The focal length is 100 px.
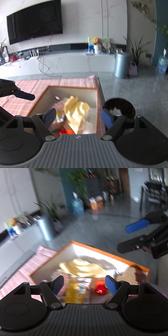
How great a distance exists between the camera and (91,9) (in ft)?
4.32

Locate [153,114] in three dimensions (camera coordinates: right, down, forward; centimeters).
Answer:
(78.5, 33.2, 84.9)

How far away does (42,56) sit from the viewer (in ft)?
5.31

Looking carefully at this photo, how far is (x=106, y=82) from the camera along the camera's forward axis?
4.655 feet

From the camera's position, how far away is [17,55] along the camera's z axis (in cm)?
170.6

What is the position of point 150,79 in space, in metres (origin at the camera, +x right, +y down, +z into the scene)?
(1.213, -0.082, 1.460)

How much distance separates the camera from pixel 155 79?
148.1 cm

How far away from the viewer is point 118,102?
29.90 inches

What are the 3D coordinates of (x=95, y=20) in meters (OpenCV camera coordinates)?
(0.217, -1.106, 1.428)

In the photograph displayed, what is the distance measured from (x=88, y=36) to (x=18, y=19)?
4.652ft

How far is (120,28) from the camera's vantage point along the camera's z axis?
1476mm

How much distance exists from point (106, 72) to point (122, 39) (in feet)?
2.42

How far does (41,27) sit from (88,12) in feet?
2.81

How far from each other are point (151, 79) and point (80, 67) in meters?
1.33

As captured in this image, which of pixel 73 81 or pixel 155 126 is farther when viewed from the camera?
pixel 155 126

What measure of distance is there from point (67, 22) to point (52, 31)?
303 millimetres

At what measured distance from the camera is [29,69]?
1.62 m

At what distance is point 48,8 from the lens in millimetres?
1189

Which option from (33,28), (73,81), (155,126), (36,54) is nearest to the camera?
(73,81)

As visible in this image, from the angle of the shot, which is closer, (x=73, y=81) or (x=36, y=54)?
(x=73, y=81)

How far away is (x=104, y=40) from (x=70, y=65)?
77.0 centimetres

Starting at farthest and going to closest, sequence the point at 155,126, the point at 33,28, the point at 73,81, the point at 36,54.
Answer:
the point at 36,54 > the point at 33,28 > the point at 155,126 > the point at 73,81

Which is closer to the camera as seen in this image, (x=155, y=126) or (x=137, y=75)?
(x=155, y=126)
